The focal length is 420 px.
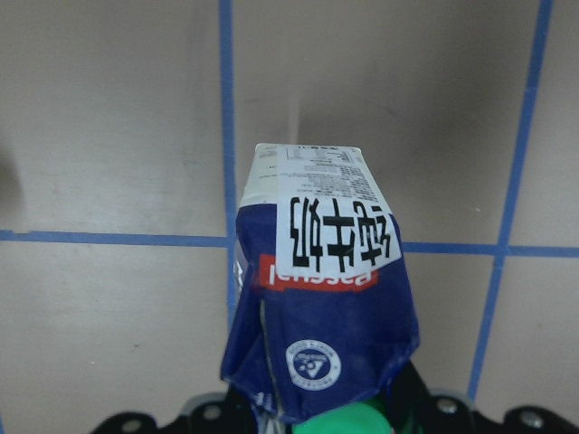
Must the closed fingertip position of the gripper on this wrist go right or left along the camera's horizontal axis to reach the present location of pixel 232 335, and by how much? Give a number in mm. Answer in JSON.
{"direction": "left", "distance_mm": 31}

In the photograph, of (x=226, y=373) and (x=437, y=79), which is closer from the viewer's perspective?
(x=226, y=373)

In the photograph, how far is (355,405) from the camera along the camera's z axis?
0.429ft

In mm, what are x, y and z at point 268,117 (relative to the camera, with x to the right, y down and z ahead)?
(-21, -77, 332)

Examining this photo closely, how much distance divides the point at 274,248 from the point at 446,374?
335mm

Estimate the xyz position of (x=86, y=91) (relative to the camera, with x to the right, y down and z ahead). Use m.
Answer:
(-0.163, -0.096, 0.326)

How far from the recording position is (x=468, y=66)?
1.053ft

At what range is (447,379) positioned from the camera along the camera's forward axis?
0.41 meters

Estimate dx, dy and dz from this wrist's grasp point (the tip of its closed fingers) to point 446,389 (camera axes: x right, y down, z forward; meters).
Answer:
(0.140, 0.115, 0.256)

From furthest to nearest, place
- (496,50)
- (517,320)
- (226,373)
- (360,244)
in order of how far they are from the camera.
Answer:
1. (517,320)
2. (496,50)
3. (360,244)
4. (226,373)

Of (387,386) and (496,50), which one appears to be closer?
(387,386)

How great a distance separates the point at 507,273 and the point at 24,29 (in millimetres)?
444

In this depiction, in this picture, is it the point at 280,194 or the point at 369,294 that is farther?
the point at 280,194

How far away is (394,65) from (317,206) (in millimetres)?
197

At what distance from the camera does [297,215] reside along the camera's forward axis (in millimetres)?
167

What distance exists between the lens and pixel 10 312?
387 mm

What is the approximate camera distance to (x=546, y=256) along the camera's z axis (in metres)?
0.37

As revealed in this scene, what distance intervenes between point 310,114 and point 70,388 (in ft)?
1.17

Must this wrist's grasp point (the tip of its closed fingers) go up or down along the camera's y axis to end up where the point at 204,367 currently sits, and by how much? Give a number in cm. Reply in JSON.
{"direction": "down", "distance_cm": 8.9}

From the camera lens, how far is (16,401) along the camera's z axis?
419mm

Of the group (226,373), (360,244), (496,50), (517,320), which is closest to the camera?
(226,373)

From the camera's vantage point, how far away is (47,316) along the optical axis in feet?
1.27

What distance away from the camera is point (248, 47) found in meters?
0.32

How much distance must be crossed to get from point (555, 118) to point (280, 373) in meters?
0.32

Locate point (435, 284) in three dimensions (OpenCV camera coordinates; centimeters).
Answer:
(12.8, 6.4, 38.0)

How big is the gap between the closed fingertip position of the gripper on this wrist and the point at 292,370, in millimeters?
37

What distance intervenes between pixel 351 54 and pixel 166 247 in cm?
22.2
